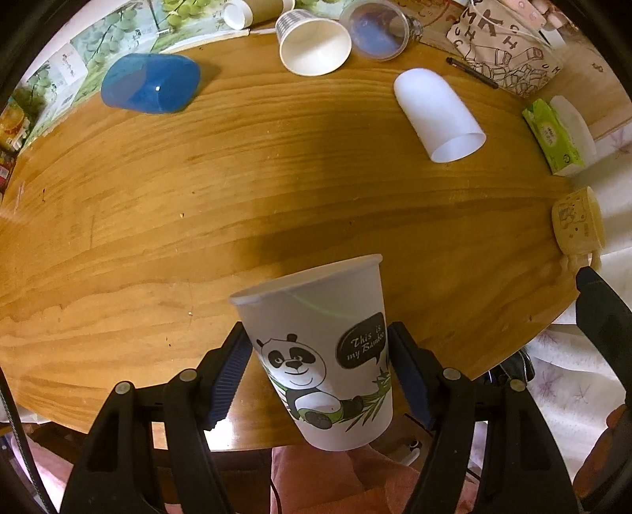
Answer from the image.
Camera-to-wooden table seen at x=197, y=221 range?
167 mm.

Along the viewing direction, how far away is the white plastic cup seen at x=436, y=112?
159 mm.

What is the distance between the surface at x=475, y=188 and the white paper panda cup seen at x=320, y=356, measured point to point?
236 mm.

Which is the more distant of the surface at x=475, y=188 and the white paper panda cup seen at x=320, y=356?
The surface at x=475, y=188.

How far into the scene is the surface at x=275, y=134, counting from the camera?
184 mm.

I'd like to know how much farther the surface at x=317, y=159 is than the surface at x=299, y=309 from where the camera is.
107 mm.

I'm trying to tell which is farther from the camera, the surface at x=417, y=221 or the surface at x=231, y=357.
The surface at x=417, y=221.

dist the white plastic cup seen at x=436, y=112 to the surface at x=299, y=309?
197 mm.

